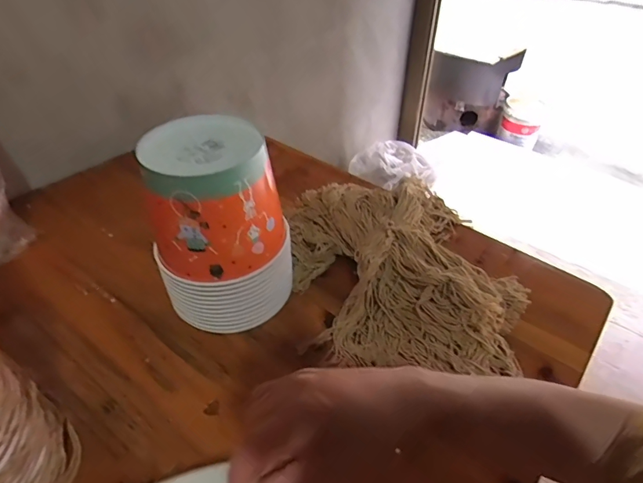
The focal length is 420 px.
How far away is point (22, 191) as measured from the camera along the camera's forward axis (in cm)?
76.4

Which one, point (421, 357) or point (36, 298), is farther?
point (36, 298)

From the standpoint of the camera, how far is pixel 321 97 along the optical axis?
127.8cm

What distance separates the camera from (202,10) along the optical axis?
2.899ft

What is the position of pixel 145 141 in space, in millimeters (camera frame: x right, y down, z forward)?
(-187, -106, 455)

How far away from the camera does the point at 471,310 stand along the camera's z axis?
472 mm

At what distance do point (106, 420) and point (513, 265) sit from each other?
0.555 meters

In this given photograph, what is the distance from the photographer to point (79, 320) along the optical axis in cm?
54.7

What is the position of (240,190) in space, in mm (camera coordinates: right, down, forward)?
(-82, -52, 431)

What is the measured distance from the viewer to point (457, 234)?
667 millimetres

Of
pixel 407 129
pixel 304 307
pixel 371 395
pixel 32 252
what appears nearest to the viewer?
pixel 371 395

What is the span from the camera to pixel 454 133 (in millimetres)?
2742

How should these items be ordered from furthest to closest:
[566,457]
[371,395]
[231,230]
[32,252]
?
[32,252]
[231,230]
[566,457]
[371,395]

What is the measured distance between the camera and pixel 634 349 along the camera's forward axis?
1.290 m

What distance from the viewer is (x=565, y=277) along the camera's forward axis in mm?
595

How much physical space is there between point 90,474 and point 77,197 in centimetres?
47.6

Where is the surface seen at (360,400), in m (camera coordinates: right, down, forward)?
(0.026, 0.102, 0.271)

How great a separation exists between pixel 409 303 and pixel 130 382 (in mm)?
336

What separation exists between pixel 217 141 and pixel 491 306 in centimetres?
36.8

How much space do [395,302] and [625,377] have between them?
1.078 m

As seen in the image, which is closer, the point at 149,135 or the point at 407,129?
the point at 149,135

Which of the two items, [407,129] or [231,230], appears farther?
[407,129]

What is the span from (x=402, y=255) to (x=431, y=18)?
44.63 inches
